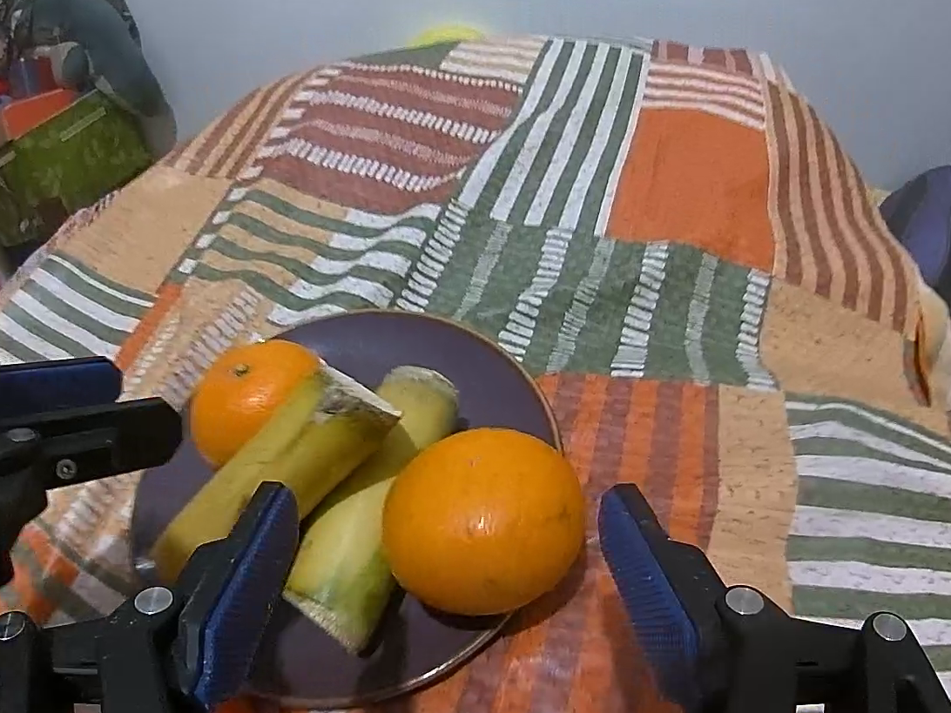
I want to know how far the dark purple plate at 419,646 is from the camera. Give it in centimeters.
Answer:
16.4 cm
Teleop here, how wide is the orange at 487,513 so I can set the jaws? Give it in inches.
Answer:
2.4 in
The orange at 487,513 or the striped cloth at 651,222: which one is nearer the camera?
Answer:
the orange
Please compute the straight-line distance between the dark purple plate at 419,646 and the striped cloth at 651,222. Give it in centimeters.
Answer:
28.4 cm
